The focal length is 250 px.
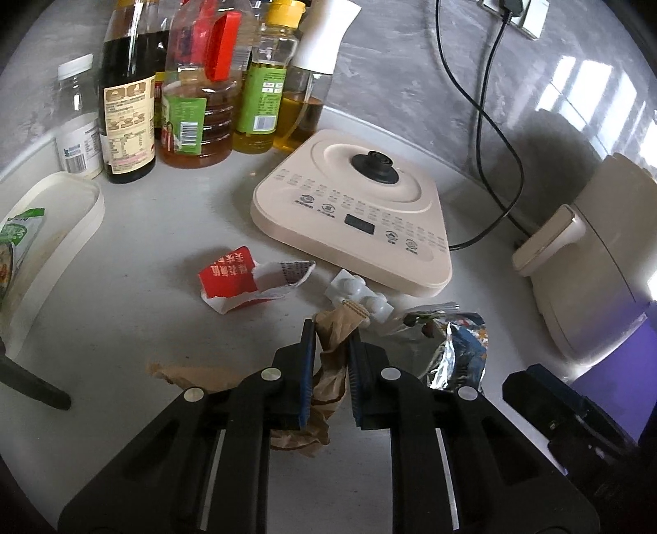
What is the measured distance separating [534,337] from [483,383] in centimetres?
12.9

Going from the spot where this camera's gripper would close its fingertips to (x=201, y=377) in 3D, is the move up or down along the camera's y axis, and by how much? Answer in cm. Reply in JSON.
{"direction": "down", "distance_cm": 2.4}

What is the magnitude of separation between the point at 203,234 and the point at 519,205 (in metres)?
0.438

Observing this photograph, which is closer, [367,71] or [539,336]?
[539,336]

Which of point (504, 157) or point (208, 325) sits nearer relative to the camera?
point (208, 325)

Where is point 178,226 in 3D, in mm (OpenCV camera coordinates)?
(-116, -29, 169)

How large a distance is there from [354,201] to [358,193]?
0.017 m

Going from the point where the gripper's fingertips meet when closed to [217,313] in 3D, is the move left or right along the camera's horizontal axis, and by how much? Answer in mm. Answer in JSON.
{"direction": "left", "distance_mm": 66}

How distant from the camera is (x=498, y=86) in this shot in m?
0.213

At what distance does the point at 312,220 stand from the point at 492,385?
0.199 metres

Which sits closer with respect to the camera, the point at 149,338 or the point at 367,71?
the point at 149,338

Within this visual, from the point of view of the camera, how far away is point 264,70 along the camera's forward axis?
0.193 meters

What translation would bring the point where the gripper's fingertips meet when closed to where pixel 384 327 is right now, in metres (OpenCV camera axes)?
(0.036, 0.006, 0.023)

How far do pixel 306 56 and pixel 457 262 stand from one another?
0.279 metres

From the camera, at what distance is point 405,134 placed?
31.0cm

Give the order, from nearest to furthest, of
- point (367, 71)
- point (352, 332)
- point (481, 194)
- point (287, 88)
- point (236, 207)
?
1. point (352, 332)
2. point (236, 207)
3. point (287, 88)
4. point (367, 71)
5. point (481, 194)

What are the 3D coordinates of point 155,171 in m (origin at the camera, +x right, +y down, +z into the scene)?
(-0.175, -0.094, 0.200)

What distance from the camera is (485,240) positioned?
0.305 metres

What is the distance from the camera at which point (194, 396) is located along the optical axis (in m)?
0.064

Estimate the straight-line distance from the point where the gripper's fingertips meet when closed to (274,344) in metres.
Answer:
0.034

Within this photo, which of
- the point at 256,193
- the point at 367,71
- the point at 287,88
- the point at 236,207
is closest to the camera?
the point at 256,193

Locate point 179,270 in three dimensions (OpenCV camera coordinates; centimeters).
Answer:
(-9.9, 0.5, 14.7)

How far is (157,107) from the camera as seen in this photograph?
17.1 centimetres

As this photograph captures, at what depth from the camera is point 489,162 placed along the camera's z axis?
11.55 inches

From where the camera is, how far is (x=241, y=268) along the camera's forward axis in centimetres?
13.8

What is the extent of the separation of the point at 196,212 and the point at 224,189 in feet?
0.127

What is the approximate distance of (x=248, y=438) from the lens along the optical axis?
5.1 cm
